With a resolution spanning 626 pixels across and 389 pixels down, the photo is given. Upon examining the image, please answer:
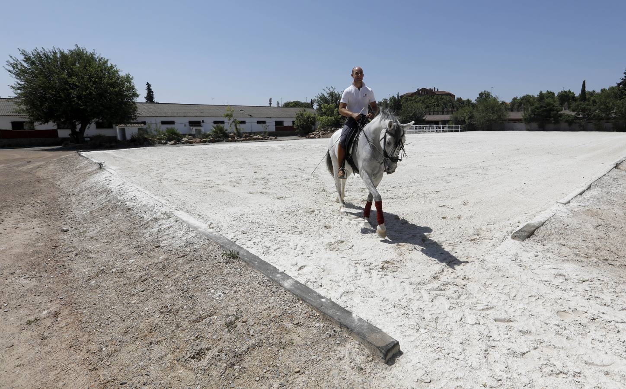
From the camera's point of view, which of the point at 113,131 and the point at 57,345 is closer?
the point at 57,345

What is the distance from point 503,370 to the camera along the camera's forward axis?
2.49 m

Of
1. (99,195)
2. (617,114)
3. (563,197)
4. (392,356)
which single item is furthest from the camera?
(617,114)

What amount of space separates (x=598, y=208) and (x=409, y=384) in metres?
6.39

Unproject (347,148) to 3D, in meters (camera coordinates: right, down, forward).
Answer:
(0.67, -0.88, 6.08)

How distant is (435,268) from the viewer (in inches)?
163

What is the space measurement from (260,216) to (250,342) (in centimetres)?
357

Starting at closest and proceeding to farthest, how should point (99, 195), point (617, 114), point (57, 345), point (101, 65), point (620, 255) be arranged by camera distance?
point (57, 345) < point (620, 255) < point (99, 195) < point (101, 65) < point (617, 114)

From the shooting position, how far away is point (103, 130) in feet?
130

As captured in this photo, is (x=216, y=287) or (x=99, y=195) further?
(x=99, y=195)

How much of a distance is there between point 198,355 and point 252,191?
6103 mm

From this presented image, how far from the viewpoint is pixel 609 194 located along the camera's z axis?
24.5 ft

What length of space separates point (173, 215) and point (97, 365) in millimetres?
3705

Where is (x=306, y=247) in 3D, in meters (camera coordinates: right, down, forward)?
(-0.10, 0.83, 4.91)

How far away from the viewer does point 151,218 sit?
6508mm

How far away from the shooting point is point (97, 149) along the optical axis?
25469 mm

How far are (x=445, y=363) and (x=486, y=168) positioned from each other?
36.6 ft

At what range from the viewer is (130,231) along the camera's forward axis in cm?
611

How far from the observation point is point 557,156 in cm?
1523

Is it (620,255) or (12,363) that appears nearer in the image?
(12,363)

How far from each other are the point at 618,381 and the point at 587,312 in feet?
3.11

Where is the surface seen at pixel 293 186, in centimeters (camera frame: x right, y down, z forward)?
(-59, -25, 952)

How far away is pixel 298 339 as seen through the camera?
9.73 ft
